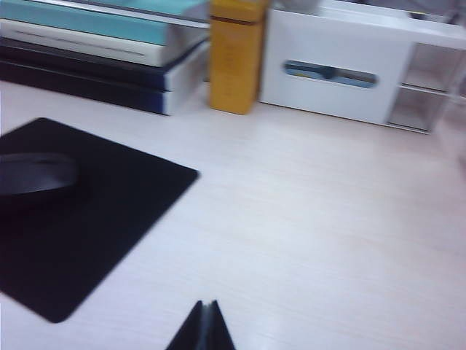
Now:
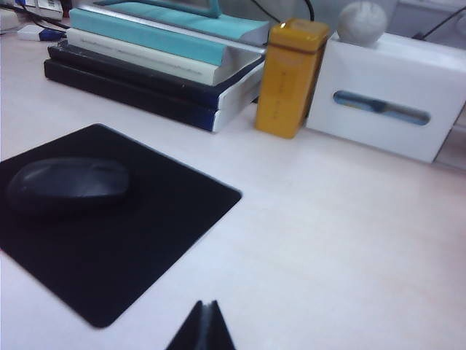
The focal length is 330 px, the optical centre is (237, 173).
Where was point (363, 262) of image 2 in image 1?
[321, 224]
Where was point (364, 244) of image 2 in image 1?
[321, 207]
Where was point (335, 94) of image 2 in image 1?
[284, 65]
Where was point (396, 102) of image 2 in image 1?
[343, 67]
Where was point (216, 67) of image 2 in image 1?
[161, 47]
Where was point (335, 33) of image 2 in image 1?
[275, 2]
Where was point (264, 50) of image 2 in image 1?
[207, 25]
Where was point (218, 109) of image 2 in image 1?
[168, 91]
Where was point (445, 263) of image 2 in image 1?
[399, 216]
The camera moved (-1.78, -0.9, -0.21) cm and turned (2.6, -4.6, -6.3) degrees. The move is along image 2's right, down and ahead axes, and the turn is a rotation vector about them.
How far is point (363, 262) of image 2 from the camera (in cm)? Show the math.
In image 1: (321, 224)
Lens distortion: small
Corrected for the turn = (321, 224) rotated by (-2.6, 4.6, 6.3) degrees = (343, 252)
Shift in x = 343 - 363 = -20 px
Pixels from centre = 343 - 237 = 106 px
Depth = (focal length · move right - pixels from centre · move ahead) / shift = (330 · (-1.78) - 106 · (-0.21)) / (-20) = (-587.4 - (-22.26)) / (-20) = -565.14 / (-20) = 28.3 cm
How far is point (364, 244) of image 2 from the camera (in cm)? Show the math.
In image 1: (321, 207)
Lens distortion: small
Corrected for the turn = (321, 207) rotated by (-2.6, 4.6, 6.3) degrees = (345, 234)
Shift in x = 345 - 364 = -19 px
Pixels from centre = 345 - 237 = 108 px
Depth = (focal length · move right - pixels from centre · move ahead) / shift = (330 · (-1.78) - 108 · (-0.21)) / (-19) = (-587.4 - (-22.68)) / (-19) = -564.72 / (-19) = 29.7 cm
